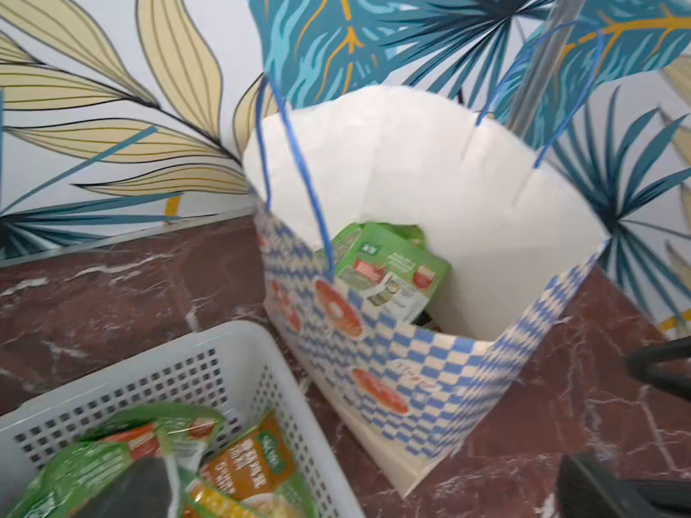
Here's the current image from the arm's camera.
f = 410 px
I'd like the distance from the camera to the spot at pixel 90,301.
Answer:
roughly 53.8 cm
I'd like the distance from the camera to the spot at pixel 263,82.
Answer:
roughly 56.5 cm
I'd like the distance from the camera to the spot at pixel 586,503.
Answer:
roughly 8.4 cm
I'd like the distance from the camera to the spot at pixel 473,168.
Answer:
roughly 44.0 cm
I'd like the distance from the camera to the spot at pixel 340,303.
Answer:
roughly 27.6 cm
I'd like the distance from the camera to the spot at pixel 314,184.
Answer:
roughly 46.0 cm
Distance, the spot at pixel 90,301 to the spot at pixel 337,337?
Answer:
roughly 39.0 cm
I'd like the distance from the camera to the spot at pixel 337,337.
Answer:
roughly 31.2 cm
